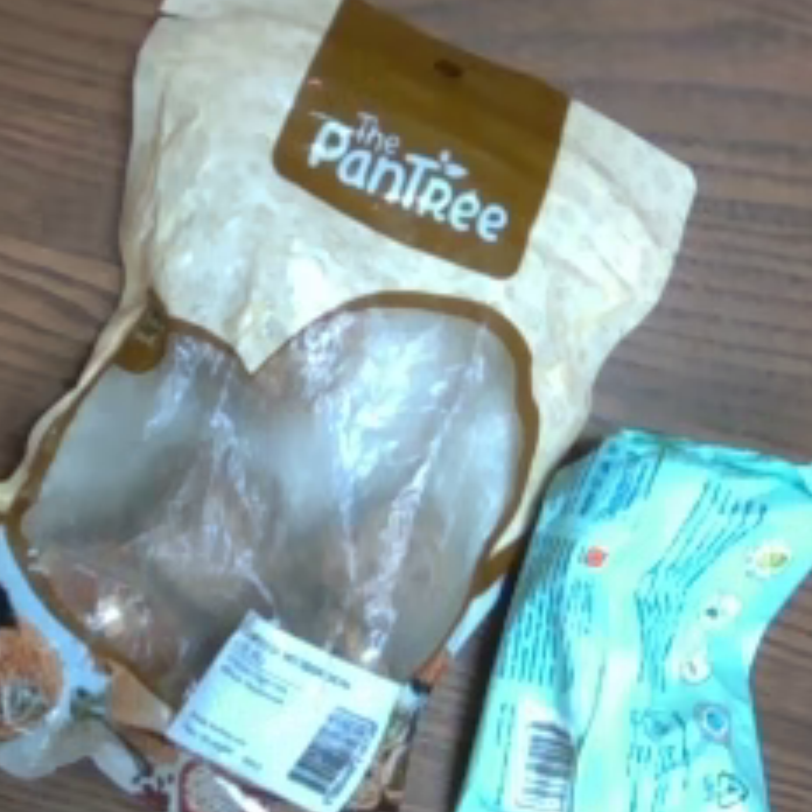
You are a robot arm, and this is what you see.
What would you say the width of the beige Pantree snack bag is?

About 11.9 centimetres.

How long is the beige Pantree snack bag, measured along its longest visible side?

That's around 20.9 centimetres.

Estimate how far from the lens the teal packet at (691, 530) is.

That's 28.6 centimetres.

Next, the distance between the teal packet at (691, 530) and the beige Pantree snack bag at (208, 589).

Just about 12.2 centimetres.

